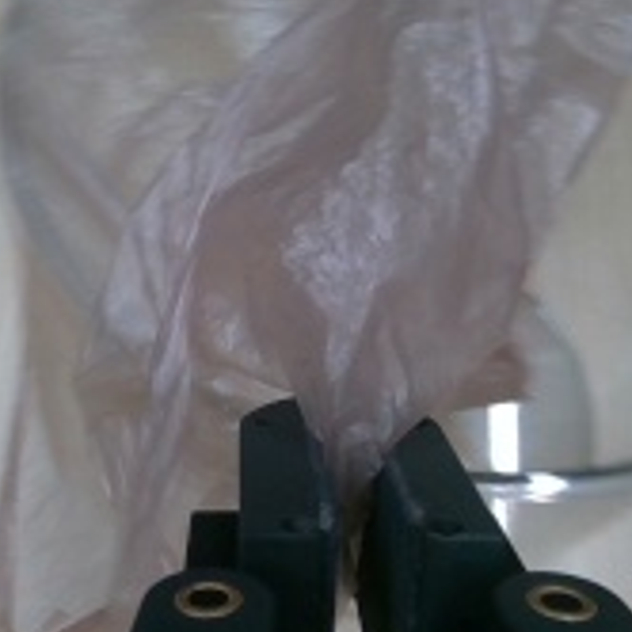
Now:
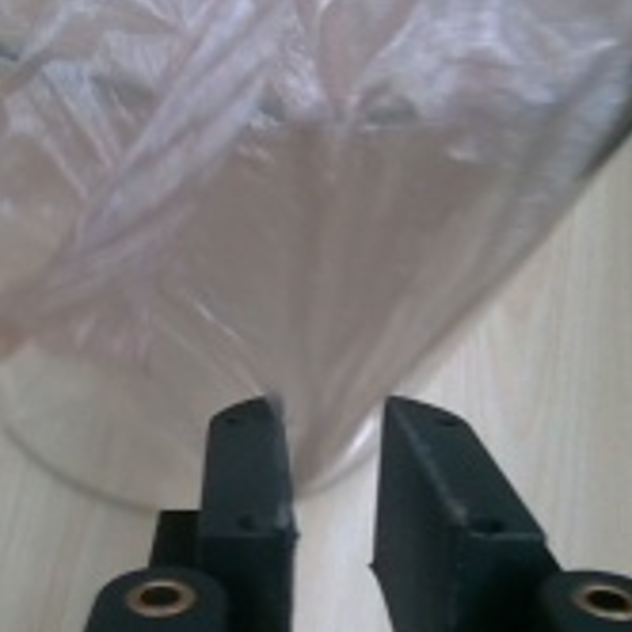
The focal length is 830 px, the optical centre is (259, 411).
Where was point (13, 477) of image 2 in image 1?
hidden
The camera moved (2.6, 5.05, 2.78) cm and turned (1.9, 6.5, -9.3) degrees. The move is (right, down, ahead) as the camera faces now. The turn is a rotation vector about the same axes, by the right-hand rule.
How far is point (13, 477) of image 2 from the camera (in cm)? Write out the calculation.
In image 1: hidden, so can't triangulate
Depth: about 22.8 cm
